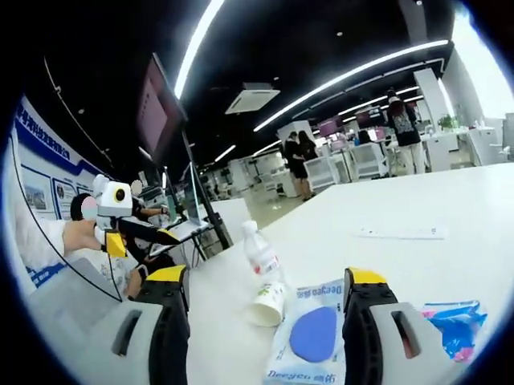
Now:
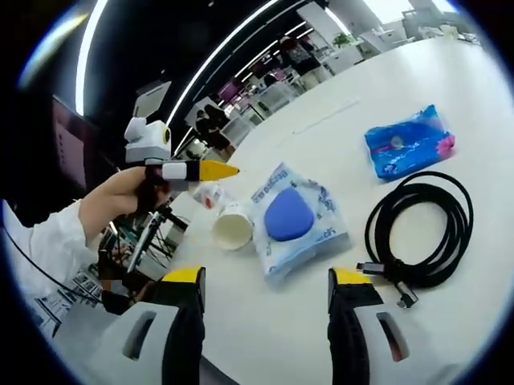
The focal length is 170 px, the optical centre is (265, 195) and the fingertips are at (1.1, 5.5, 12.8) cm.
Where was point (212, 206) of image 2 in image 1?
[260, 273]
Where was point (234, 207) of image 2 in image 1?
[276, 294]
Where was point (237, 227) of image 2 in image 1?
[268, 314]
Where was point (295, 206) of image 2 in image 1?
[326, 331]
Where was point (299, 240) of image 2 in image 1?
[307, 365]
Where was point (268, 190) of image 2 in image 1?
[316, 294]
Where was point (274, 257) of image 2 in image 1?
[280, 364]
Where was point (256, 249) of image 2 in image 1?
[273, 343]
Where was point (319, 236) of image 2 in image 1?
[322, 374]
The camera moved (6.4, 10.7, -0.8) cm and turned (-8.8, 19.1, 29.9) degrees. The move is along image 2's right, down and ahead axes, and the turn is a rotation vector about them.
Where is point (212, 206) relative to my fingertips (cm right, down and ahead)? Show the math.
Same point in image 1: (260, 273)
Lens distortion: too large to triangulate
Depth ≈ 35.8 cm
Right of the camera ≈ -11.6 cm
Down from the camera ≈ 2.4 cm
From the fingertips = (right, down, depth) − fingertips = (-11.6, 2.4, 35.8) − (1.1, 5.5, 12.8) = (-12.7, -3.1, 23.0) cm
If I closed now, would that point be between the fingertips? no
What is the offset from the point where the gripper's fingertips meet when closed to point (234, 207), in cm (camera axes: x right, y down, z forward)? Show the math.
Same point in image 1: (276, 294)
Lens distortion: too large to triangulate
Depth ≈ 30.9 cm
Right of the camera = (x − centre x) × depth ÷ focal length = (234 − 265) × 30.9 ÷ 170 = -5.6 cm
Down from the camera = (y − centre y) × depth ÷ focal length = (207 − 195) × 30.9 ÷ 170 = 2.2 cm
From the fingertips = (right, down, depth) − fingertips = (-5.6, 2.2, 30.9) − (1.1, 5.5, 12.8) = (-6.7, -3.3, 18.1) cm
If I closed now, would that point be between the fingertips? no
